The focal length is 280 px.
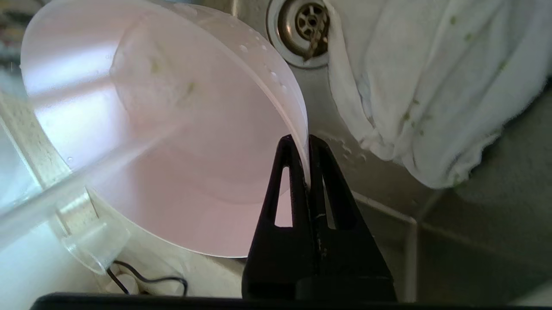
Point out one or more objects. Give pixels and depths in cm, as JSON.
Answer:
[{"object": "pale pink bowl", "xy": [173, 129], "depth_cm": 20.0}, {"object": "drain", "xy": [302, 26], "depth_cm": 38.5}]

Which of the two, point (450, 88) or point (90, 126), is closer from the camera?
point (90, 126)

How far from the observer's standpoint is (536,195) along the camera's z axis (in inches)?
9.32

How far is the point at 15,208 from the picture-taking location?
35.0 centimetres

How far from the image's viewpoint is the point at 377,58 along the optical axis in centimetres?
32.8

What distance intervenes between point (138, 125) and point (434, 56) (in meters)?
0.305

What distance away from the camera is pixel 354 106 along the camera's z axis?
0.376 m

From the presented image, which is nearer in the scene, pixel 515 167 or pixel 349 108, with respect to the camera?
pixel 515 167

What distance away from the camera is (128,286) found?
1.904ft

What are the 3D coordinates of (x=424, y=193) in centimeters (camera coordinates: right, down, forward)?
(22.5, 5.7, 42.2)

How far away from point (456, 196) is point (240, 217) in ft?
1.047

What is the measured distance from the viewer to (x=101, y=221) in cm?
45.1

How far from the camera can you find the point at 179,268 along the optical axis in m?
0.452

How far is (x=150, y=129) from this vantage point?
0.200m

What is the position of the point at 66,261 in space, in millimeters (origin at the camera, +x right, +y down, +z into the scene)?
(-355, 176, 462)

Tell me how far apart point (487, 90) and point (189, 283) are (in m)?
0.498

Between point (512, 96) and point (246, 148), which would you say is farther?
point (512, 96)

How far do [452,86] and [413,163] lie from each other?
0.384 feet
